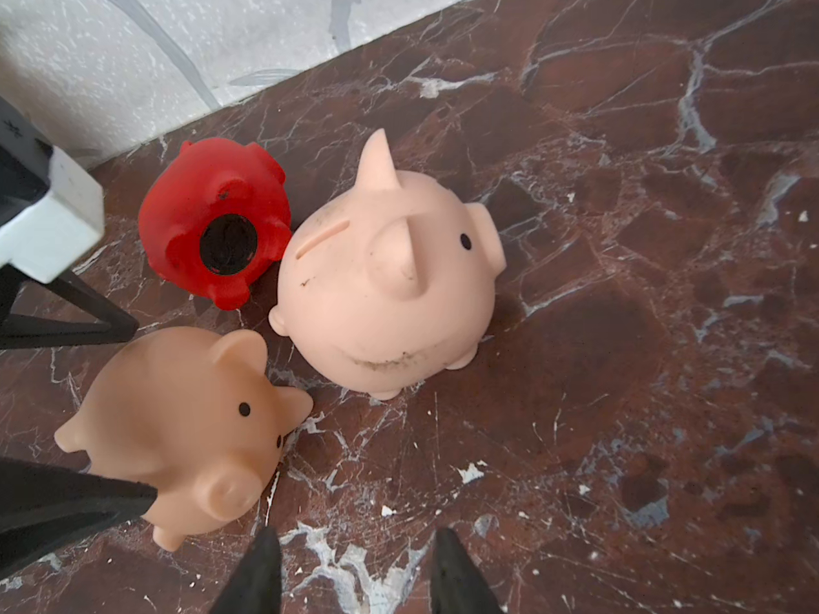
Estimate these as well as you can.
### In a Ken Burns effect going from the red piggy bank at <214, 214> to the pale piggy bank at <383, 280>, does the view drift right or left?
Right.

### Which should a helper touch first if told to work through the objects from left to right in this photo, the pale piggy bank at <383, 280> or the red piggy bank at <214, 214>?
The red piggy bank.

